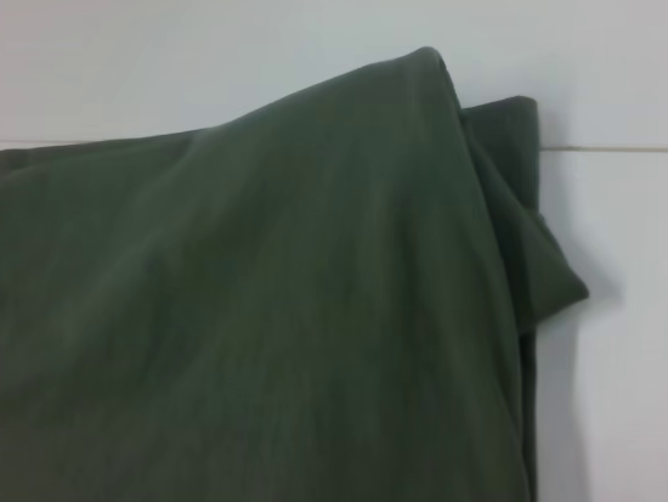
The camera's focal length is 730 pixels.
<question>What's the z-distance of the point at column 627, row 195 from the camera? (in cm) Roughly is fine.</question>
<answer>30 cm</answer>
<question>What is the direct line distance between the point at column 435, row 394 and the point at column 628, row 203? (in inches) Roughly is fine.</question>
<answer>4 in</answer>
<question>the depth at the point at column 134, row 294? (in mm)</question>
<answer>330 mm</answer>
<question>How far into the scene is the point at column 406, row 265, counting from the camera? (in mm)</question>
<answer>291 mm</answer>
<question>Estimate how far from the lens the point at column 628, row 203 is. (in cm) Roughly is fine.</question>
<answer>30 cm</answer>
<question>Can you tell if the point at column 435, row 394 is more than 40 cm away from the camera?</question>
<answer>No</answer>
